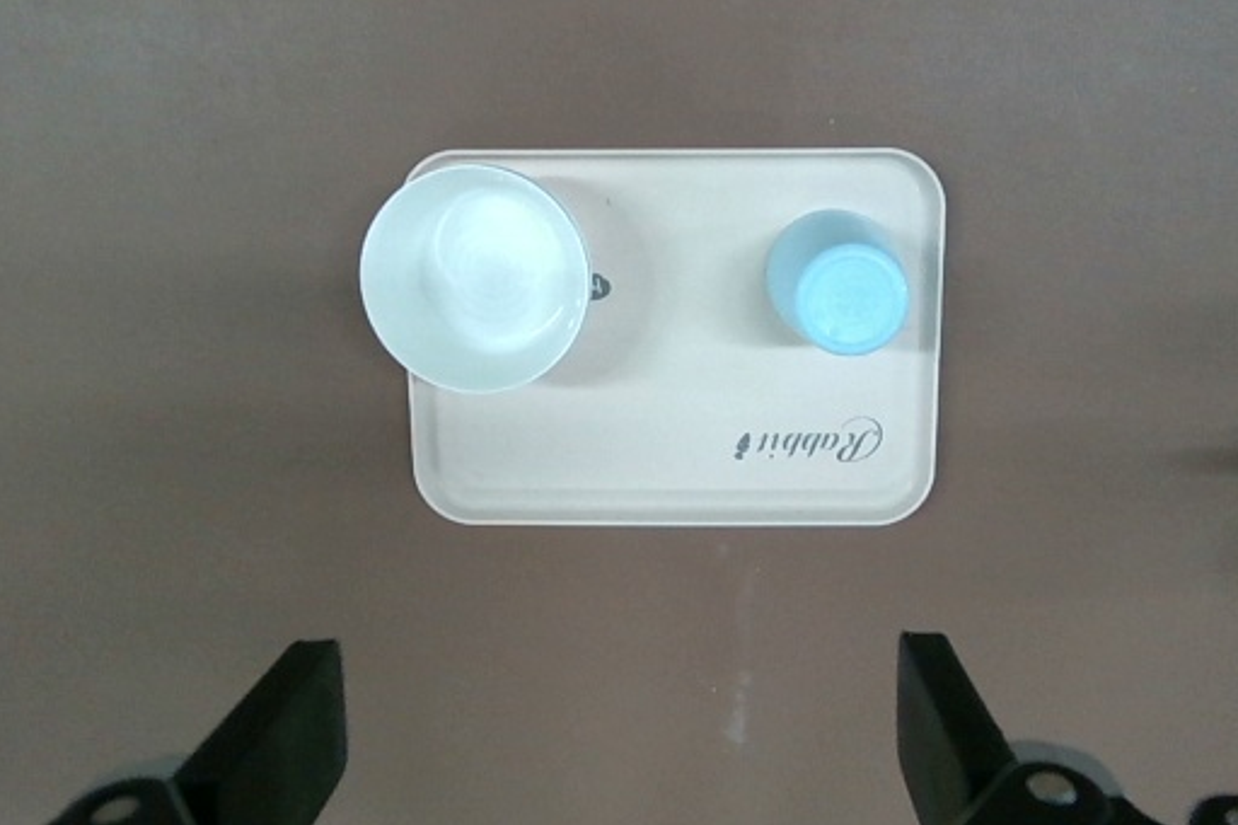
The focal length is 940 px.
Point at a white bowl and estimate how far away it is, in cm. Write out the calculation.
Location: (475, 264)
Endpoints: (475, 165), (475, 393)
Size in the image = 393 − 165 = 228 px
Actual size ≈ 12.0 cm
Distance = focal length × actual size / size in the image = 940 × 12.0 / 228 = 49.5 cm
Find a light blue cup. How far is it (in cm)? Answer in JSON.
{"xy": [835, 274], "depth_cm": 45.2}
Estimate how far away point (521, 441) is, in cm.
55.8
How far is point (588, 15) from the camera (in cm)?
51.6
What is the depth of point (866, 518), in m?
0.561
